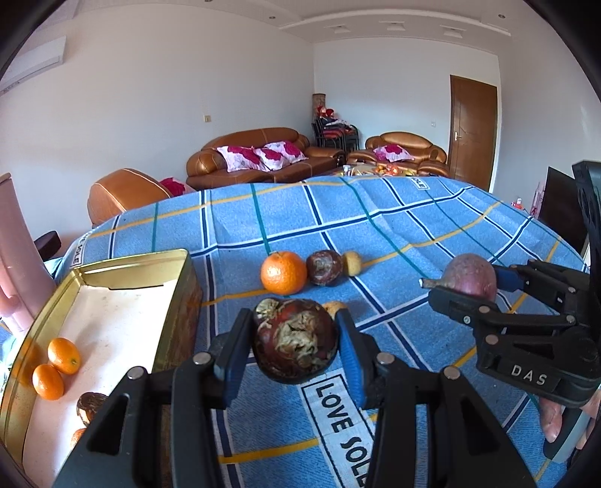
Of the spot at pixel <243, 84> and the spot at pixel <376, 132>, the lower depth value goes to the spot at pixel <243, 84>.
